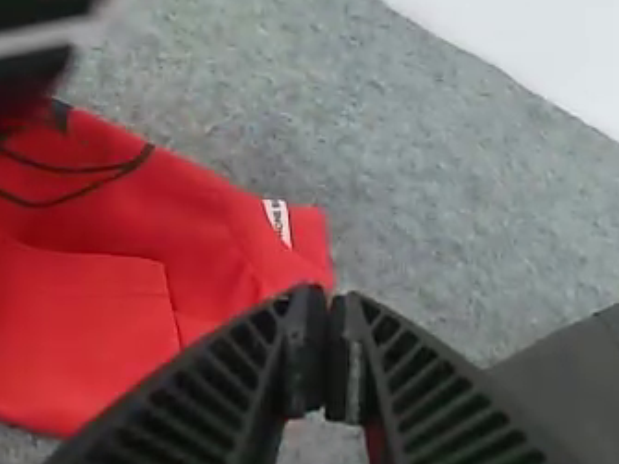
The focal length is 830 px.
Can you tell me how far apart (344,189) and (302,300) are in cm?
32.5

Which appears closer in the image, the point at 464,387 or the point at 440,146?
the point at 464,387

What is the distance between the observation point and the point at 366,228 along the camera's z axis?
443 mm

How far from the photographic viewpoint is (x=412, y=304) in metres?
0.423

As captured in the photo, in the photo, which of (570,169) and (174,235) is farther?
(570,169)

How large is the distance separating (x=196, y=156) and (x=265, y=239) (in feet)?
0.246

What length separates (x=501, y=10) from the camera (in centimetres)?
56.7

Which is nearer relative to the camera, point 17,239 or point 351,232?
point 17,239

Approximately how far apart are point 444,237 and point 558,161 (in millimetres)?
146

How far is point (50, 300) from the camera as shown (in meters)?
0.332

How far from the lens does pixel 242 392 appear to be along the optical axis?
0.357 ft

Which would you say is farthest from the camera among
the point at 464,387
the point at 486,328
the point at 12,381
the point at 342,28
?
the point at 342,28

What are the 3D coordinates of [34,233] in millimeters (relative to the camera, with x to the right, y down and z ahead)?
(-111, 0, 354)

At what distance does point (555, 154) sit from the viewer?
1.851 ft

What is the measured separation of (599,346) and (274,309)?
32.7cm

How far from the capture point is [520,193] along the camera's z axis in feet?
1.705

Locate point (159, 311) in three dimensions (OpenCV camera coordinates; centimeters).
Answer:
(-5.9, 3.1, 34.7)

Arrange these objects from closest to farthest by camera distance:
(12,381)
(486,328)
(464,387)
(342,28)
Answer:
(464,387), (12,381), (486,328), (342,28)

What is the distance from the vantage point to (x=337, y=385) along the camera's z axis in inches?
4.86

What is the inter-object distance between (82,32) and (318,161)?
10.27 inches

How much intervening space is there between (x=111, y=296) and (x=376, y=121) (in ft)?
0.715

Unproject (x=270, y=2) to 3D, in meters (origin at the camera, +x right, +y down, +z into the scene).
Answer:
(-0.025, -0.147, 0.529)

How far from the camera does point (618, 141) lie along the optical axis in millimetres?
612
